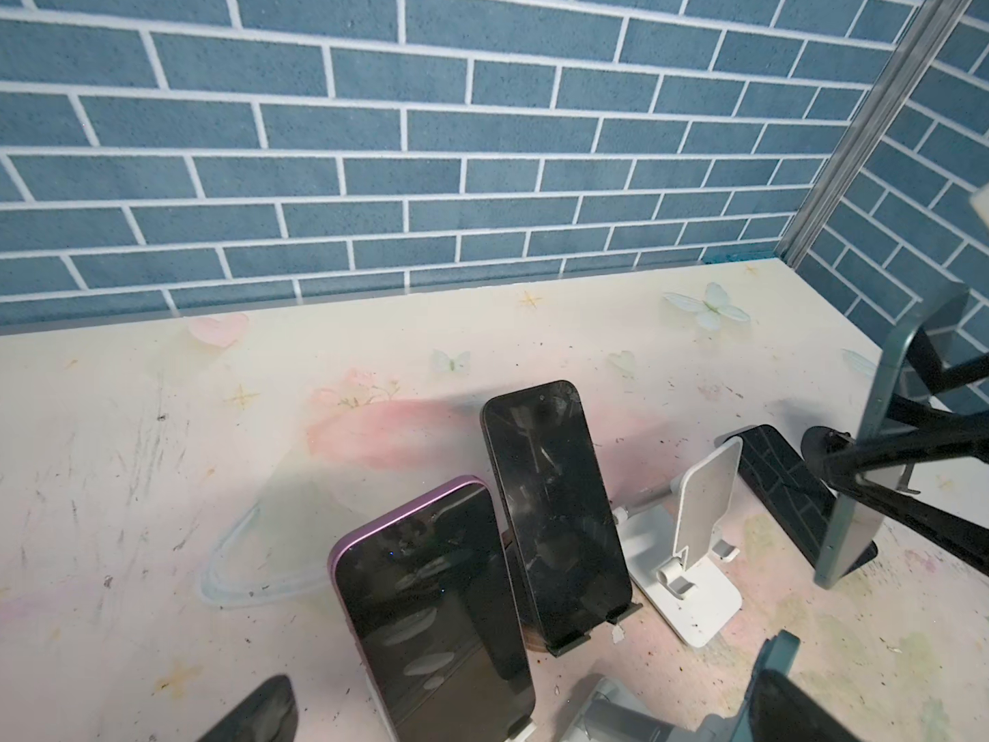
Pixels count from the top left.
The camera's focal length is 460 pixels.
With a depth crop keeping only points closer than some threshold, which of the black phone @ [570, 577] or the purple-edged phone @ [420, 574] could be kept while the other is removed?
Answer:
the purple-edged phone
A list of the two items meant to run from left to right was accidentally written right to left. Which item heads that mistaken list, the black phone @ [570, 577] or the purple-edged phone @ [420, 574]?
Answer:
the black phone
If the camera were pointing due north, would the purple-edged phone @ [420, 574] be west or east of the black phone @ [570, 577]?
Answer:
west
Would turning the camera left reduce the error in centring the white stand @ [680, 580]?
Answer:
no
